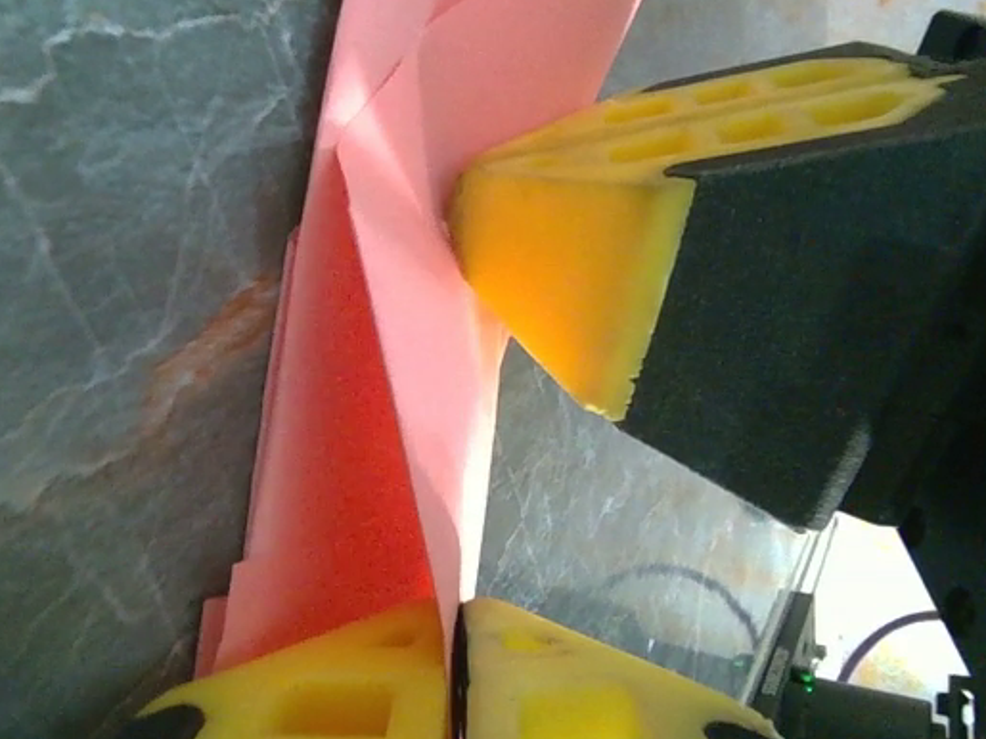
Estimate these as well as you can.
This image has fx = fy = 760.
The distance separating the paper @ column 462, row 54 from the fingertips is 0.08 meters.
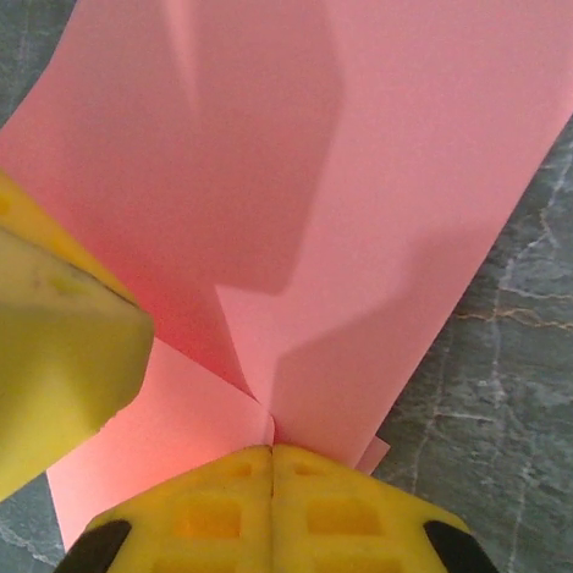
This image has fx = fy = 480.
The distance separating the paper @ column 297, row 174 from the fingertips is 0.06 meters.
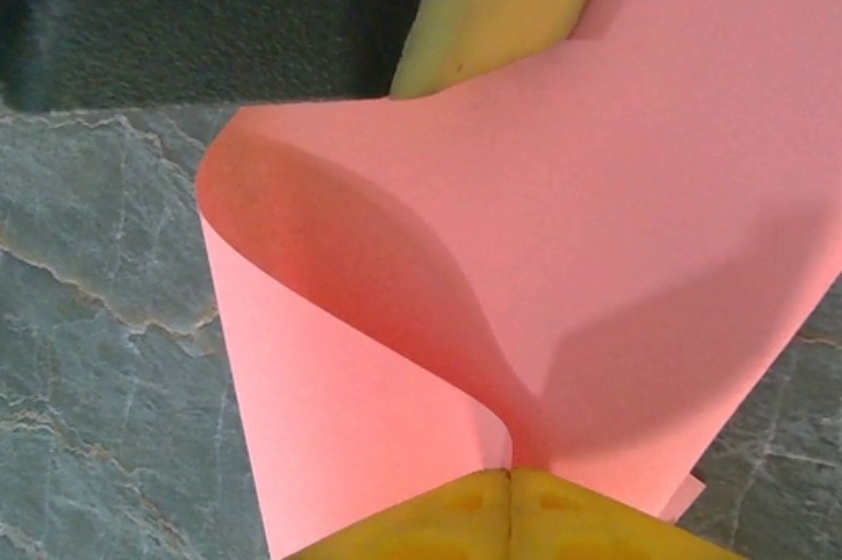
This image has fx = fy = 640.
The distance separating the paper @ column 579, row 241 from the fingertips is 0.04 meters.
